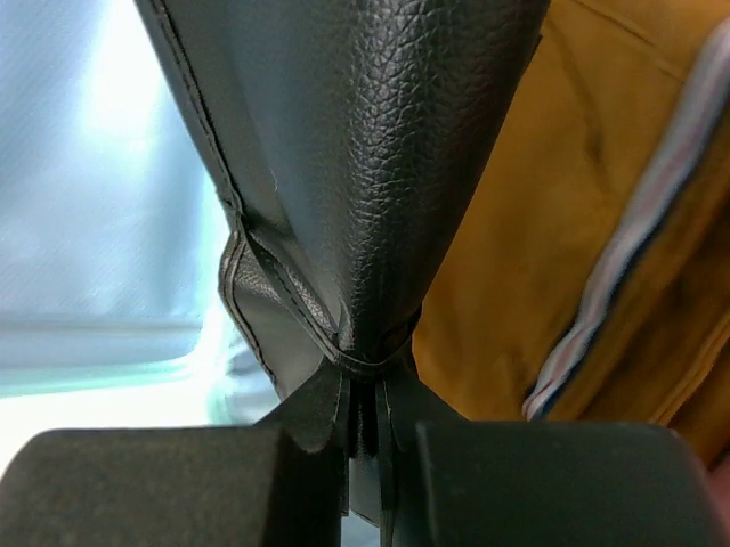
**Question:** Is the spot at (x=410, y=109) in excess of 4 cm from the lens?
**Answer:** Yes.

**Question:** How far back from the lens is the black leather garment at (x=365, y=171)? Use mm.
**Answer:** 79 mm, roughly.

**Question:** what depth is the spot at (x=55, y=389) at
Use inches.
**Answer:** Approximately 14.4 in.

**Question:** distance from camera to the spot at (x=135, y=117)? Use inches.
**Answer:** Somewhere near 11.5 in.

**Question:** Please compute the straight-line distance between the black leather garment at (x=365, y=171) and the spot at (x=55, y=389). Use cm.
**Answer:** ~40.2 cm

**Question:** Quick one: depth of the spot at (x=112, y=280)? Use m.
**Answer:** The depth is 0.345 m.

